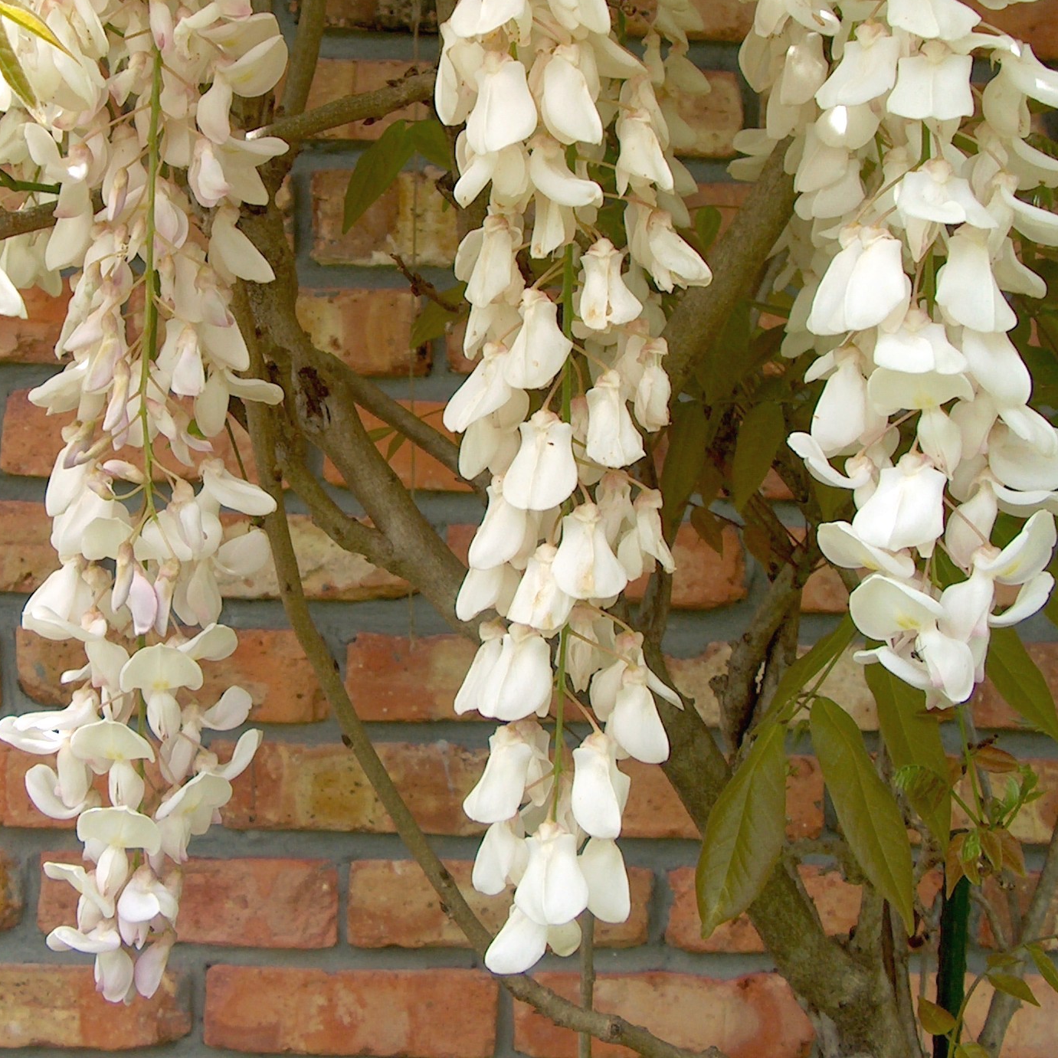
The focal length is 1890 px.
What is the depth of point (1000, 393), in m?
0.70
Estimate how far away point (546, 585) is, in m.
0.75
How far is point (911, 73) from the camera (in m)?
0.72
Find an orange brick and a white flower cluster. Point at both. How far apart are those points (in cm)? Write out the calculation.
Orange brick: pixel (427, 925), depth ≈ 127.1 cm
White flower cluster: pixel (897, 181), depth ≈ 72.0 cm
Difference in the image plane ≈ 48.7 cm
Depth difference = 127.1 - 72.0 = 55.1 cm
Straight-line distance = √(difference in the image plane² + depth difference²) = √(48.7² + 55.1²) = 73.5 cm
